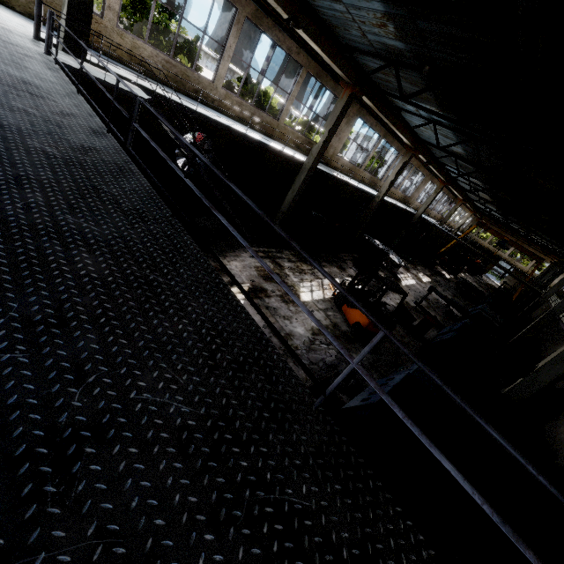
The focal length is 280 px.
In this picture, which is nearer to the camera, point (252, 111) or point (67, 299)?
point (67, 299)

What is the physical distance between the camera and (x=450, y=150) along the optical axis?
75.4 feet

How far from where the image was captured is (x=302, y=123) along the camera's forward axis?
37250mm

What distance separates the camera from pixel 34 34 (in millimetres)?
6035

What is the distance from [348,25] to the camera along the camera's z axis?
39.2 feet

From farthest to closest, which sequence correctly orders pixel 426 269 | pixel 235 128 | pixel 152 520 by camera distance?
pixel 426 269, pixel 235 128, pixel 152 520

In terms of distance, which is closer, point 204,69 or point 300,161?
point 300,161

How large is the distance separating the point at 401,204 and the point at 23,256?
103 feet

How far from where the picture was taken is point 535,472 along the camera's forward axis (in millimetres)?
1043

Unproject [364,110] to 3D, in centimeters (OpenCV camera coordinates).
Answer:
(533, -1108, 1823)

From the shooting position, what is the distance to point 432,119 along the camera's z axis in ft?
58.8

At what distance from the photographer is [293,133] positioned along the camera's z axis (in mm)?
16016

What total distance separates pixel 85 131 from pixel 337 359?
7816mm

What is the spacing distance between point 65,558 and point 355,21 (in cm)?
1581

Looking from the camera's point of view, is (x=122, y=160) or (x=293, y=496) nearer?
(x=293, y=496)

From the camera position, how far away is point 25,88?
3.51 m

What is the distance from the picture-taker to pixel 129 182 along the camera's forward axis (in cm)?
286

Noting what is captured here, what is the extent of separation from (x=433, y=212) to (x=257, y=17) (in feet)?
120

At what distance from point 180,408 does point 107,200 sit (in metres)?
1.96

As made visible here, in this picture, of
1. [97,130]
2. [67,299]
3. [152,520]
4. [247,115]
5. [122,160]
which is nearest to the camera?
[152,520]

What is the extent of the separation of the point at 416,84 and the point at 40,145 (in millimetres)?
16758

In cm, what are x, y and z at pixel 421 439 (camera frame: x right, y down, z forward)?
(64, 72, 129)

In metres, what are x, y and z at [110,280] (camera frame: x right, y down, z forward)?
(-1.03, -0.01, 1.70)
